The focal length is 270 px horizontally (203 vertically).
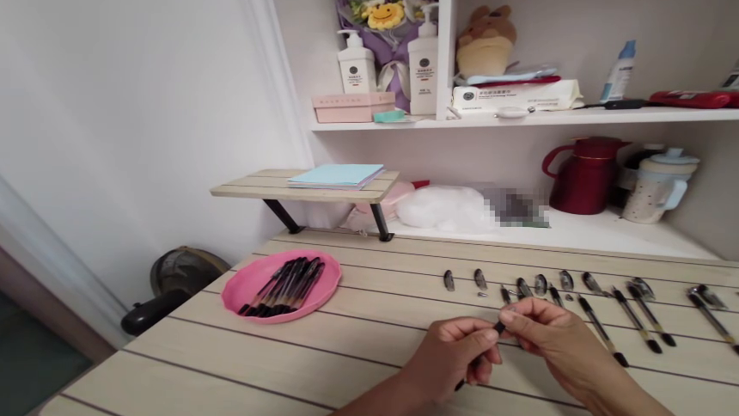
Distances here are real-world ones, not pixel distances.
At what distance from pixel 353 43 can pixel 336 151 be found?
1.454ft

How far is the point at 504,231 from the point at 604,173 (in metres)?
0.355

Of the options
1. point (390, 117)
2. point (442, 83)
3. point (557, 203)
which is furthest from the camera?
point (557, 203)

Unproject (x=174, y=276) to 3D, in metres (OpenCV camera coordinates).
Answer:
(-0.683, 0.316, 1.019)

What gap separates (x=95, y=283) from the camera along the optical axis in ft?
3.149

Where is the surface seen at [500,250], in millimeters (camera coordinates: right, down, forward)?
(276, 119, 568)

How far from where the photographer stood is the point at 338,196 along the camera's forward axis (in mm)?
450

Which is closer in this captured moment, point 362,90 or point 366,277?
point 366,277

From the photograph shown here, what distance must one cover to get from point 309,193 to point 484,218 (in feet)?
1.517

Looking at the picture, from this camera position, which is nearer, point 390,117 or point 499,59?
point 390,117

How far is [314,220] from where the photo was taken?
2.413 ft

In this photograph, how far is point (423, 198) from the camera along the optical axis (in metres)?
0.738

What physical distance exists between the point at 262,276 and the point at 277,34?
0.582 m

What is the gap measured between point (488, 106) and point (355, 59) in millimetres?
365

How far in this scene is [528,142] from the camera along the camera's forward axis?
86.2 cm

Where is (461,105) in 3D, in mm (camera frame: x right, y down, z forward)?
(225, -333, 630)

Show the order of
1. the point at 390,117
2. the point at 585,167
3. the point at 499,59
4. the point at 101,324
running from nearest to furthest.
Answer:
1. the point at 390,117
2. the point at 499,59
3. the point at 585,167
4. the point at 101,324

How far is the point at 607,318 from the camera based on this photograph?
1.279ft

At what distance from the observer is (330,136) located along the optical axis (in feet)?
3.113

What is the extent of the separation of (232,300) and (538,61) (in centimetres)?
98.0

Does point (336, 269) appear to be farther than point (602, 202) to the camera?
No

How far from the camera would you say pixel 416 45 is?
55.7 centimetres

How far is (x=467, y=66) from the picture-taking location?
23.82 inches
